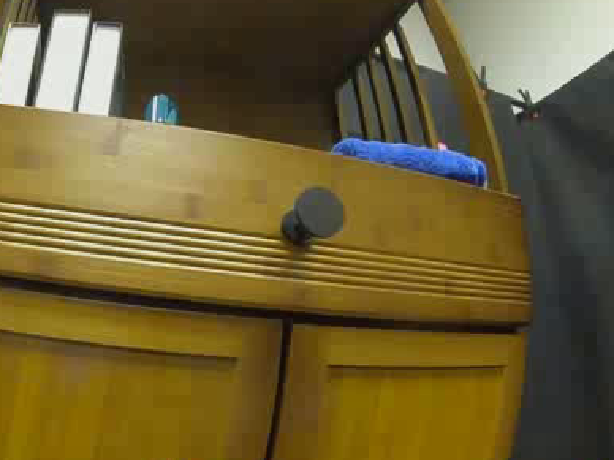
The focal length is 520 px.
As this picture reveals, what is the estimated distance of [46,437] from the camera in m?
0.26

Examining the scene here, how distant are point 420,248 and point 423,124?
0.32 meters

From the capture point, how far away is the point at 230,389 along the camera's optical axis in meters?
0.32

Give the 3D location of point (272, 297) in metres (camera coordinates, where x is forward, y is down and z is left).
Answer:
(0.350, 0.052, 0.022)

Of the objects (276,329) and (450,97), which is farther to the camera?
(450,97)

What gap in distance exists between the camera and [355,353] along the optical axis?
38.4cm

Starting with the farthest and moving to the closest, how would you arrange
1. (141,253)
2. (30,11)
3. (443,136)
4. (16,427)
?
1. (443,136)
2. (30,11)
3. (141,253)
4. (16,427)

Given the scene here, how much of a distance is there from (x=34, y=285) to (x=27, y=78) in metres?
0.27

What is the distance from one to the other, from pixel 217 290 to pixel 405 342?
174mm

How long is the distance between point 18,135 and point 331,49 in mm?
639

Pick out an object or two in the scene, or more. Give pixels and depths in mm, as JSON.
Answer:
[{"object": "dark round knob", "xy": [314, 214], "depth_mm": 352}, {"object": "blue cloth", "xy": [412, 157], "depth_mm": 507}]

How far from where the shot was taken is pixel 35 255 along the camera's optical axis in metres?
0.28

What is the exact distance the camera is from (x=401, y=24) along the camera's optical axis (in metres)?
0.77

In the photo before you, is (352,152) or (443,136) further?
(443,136)

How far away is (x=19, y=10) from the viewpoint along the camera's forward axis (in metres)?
0.49

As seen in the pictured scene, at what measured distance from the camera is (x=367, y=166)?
433 mm

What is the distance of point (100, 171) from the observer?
32.4 centimetres

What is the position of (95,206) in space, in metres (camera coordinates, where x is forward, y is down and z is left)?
(0.313, -0.018, 0.139)
